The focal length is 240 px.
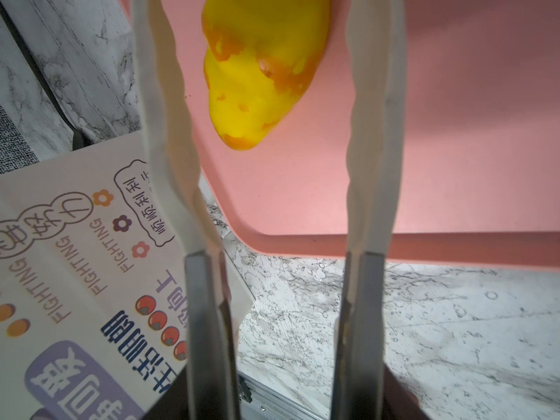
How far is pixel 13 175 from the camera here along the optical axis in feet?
0.524

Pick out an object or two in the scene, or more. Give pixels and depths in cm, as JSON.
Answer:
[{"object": "yellow-orange bread", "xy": [263, 73], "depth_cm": 10.1}, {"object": "pink tray", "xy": [470, 146], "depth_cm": 10.2}]

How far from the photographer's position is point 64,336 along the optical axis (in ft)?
0.532

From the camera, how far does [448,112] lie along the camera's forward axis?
0.330 ft

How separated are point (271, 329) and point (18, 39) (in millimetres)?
446

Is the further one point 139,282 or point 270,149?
point 139,282

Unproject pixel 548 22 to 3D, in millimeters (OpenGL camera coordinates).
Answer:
(91, 59, -74)

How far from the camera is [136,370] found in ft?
0.602

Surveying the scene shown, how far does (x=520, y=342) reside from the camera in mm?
138

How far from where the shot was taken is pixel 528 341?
136 millimetres

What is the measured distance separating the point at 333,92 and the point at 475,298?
142 mm

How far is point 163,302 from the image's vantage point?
205mm

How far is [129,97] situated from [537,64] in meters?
0.282

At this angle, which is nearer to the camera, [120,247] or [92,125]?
[120,247]

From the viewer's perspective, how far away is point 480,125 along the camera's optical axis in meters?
0.097

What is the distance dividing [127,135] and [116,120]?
0.061 m

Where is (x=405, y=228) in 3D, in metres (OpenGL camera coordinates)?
(0.075, -0.010, -0.138)

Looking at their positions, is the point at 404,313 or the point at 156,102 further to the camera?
the point at 404,313
